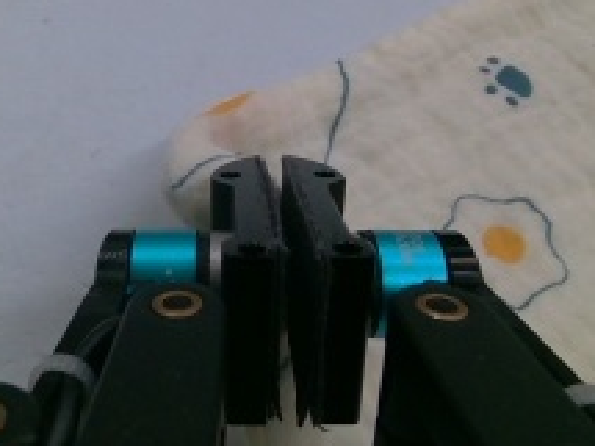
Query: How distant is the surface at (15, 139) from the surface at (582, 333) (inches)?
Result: Approx. 5.0 inches
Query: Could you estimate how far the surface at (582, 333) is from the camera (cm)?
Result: Approx. 13.4 centimetres
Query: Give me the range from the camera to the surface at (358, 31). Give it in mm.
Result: Approx. 169 millimetres
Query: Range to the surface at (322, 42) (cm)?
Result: Approx. 16.4 centimetres
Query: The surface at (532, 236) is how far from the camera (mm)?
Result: Approx. 148 millimetres
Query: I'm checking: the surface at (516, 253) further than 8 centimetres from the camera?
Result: Yes
